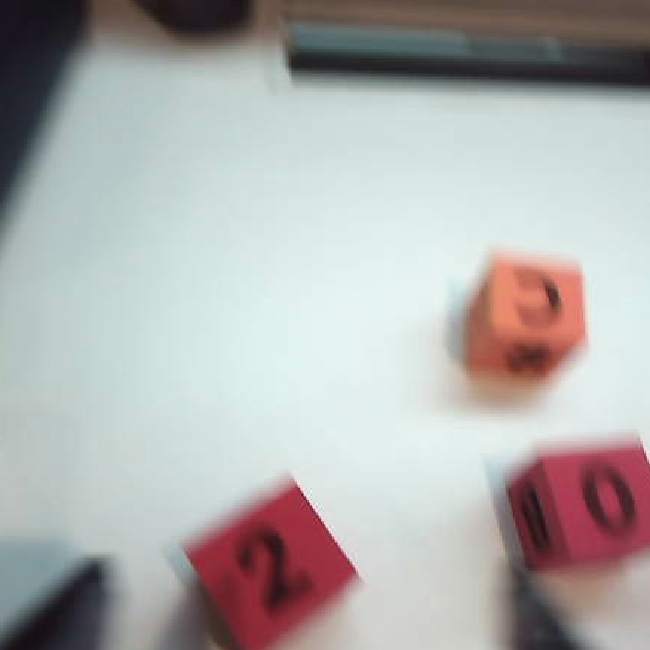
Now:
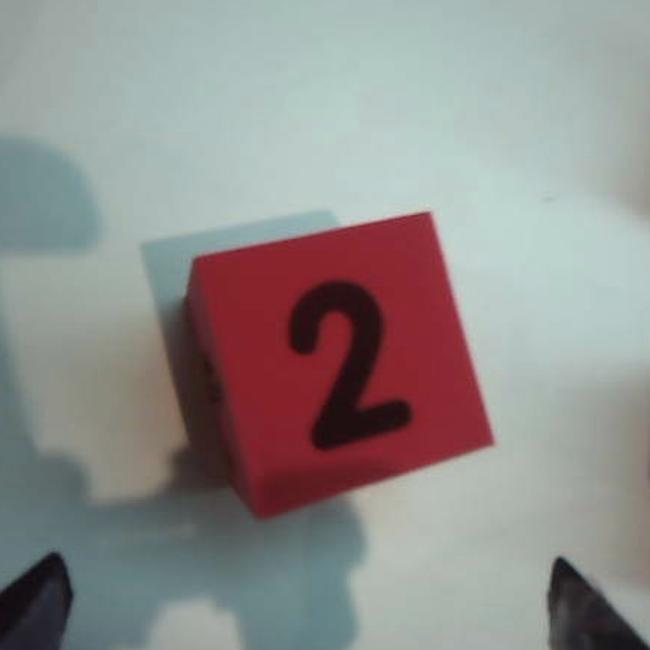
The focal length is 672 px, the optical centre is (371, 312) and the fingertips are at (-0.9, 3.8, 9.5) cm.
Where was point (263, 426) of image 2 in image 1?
[239, 616]
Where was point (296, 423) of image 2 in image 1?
[255, 609]
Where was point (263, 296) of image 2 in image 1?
[220, 550]
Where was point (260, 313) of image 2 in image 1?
[221, 559]
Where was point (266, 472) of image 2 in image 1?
[248, 639]
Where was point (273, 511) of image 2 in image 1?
out of view
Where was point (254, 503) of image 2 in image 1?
out of view
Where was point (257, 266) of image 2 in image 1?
[212, 537]
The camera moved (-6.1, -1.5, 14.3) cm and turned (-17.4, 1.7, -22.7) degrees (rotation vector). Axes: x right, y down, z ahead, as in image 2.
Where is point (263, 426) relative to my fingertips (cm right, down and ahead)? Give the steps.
Match in image 1: (239, 616)
Lens distortion: small
Corrected for the turn = (239, 616) rotated by (17.4, -1.7, 22.7) degrees = (166, 329)
Disparity in x = 166 - 263 = -97 px
Pixels from centre = 166 - 371 = -205 px
Depth = (focal length * move right - pixels from centre * move ahead) / disparity = (672 * (-6.1) - (-205) * 14.3) / (-97) = (-4099.2 - (-2931.5)) / (-97) = -1167.7 / (-97) = 12.0 cm
Right of the camera = (x - centre x) * depth / focal length = (263 - 371) * 12.0 / 672 = -1.9 cm
Down from the camera = (y - centre y) * depth / focal length = (426 - 312) * 12.0 / 672 = 2.0 cm
From the fingertips = (right, down, depth) - fingertips = (-1.9, 2.0, 12.0) - (-0.9, 3.8, 9.5) = (-1.0, -1.8, 2.5) cm
Between the fingers? no
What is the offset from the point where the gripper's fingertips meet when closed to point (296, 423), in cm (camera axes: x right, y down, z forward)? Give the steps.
Match in image 1: (255, 609)
Lens distortion: small
Corrected for the turn = (255, 609) rotated by (17.4, -1.7, 22.7) degrees = (183, 329)
Disparity in x = 183 - 296 = -113 px
Pixels from centre = 183 - 371 = -188 px
Depth = (focal length * move right - pixels from centre * move ahead) / disparity = (672 * (-6.1) - (-188) * 14.3) / (-113) = (-4099.2 - (-2688.4)) / (-113) = -1410.8 / (-113) = 12.5 cm
Right of the camera = (x - centre x) * depth / focal length = (296 - 371) * 12.5 / 672 = -1.4 cm
Down from the camera = (y - centre y) * depth / focal length = (423 - 312) * 12.5 / 672 = 2.1 cm
From the fingertips = (right, down, depth) - fingertips = (-1.4, 2.1, 12.5) - (-0.9, 3.8, 9.5) = (-0.5, -1.7, 3.0) cm
Between the fingers? no
